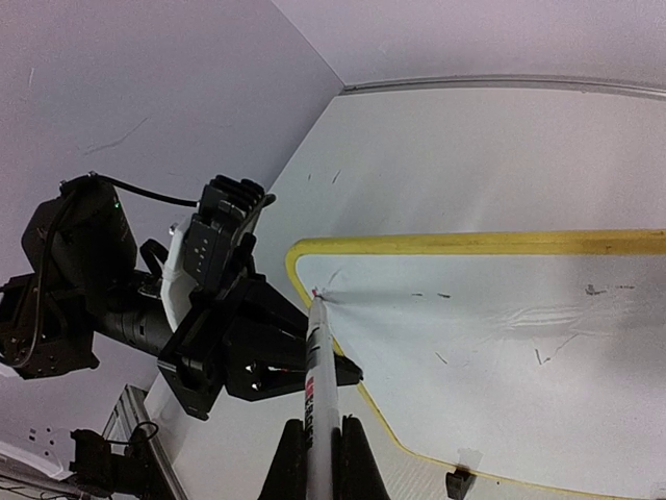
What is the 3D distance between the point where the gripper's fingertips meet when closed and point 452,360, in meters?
0.07

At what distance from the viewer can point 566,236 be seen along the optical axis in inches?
3.16

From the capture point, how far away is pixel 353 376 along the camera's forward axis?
0.20 meters

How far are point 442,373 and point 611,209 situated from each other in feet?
0.82

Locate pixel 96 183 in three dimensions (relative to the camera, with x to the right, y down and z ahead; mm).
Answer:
(-148, -43, 196)

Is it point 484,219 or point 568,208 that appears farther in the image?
point 484,219

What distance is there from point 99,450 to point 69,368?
0.28m

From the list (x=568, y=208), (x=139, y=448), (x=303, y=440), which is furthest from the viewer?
(x=139, y=448)

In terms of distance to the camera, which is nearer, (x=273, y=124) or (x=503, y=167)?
(x=503, y=167)

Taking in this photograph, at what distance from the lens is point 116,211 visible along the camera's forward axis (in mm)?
196

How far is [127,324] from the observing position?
0.22 m

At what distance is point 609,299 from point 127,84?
2.020 feet

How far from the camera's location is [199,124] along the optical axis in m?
0.56

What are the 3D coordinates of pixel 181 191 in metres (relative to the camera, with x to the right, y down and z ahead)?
(-0.246, -0.100, 0.574)

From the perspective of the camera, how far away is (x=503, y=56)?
0.41m

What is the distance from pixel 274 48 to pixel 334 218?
0.37 m

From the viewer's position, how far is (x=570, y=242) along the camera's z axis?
0.08 m

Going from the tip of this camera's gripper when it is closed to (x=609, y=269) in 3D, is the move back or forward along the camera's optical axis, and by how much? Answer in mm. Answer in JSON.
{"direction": "back", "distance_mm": 20}

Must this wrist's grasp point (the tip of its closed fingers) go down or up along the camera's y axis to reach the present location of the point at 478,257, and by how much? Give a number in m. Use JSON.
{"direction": "up", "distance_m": 0.049}

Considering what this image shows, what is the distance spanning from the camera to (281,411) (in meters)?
0.38

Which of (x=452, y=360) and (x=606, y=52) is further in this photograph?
(x=606, y=52)

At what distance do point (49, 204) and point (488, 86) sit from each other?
1.720ft

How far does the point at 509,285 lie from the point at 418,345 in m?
0.06

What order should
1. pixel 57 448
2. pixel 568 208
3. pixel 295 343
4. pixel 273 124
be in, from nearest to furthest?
pixel 295 343, pixel 568 208, pixel 57 448, pixel 273 124

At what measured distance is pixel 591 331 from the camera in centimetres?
8.9

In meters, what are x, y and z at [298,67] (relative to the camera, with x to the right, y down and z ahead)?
(-0.054, -0.358, 0.642)

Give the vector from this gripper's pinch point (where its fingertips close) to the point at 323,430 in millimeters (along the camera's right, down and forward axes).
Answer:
(-3, -5, -10)
